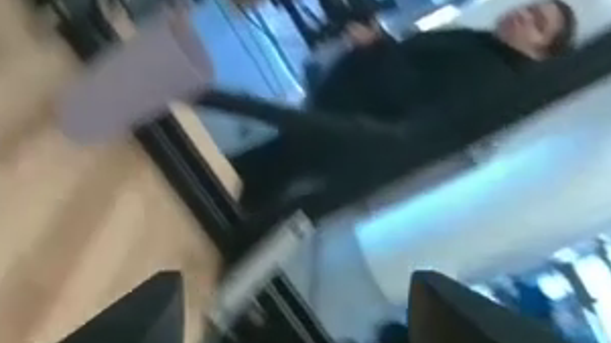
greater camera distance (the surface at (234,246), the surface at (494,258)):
surface at (494,258)
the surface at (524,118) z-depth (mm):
656
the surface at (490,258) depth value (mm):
4330
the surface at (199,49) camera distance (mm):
557
